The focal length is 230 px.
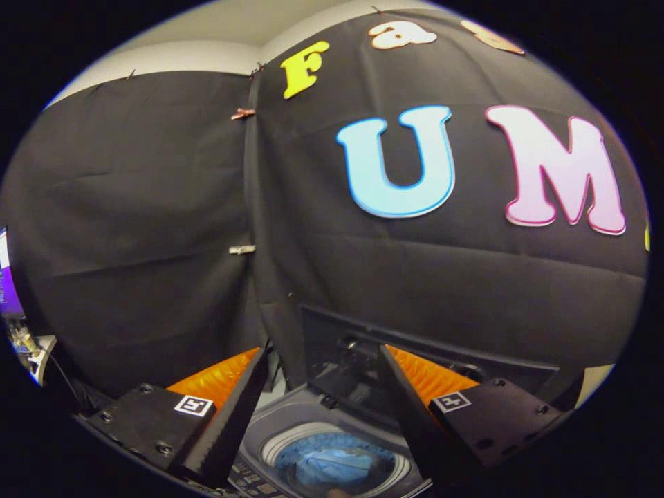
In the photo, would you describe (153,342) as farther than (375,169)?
Yes

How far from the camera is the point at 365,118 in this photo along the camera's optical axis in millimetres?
526

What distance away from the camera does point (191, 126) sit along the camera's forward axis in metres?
0.686

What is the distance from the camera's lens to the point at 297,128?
70.1cm

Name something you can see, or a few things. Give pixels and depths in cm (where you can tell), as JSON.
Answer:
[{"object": "control panel", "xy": [256, 484]}, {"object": "grey top-loading washing machine", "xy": [290, 422]}, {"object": "black cloth booth wall", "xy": [151, 241], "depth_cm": 63.8}, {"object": "dark lid", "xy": [501, 370]}, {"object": "lit screen", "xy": [5, 283]}]

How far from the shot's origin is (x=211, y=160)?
78.5 centimetres

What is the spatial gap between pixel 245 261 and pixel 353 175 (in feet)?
2.092

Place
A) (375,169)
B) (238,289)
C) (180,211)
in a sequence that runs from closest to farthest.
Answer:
(375,169)
(180,211)
(238,289)

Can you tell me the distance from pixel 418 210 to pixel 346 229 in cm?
22.9

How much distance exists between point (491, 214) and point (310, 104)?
0.685 meters

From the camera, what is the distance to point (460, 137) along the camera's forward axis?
385mm

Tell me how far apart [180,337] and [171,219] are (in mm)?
561

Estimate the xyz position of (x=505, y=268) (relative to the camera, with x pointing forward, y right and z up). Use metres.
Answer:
(0.384, 0.379, -0.043)

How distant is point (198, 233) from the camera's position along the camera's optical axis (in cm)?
78.0

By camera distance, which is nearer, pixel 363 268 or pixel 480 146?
pixel 480 146

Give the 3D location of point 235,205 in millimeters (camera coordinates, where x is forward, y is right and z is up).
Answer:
(890, -409, 219)

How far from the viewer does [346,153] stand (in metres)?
0.597

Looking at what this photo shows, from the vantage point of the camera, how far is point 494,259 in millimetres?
400
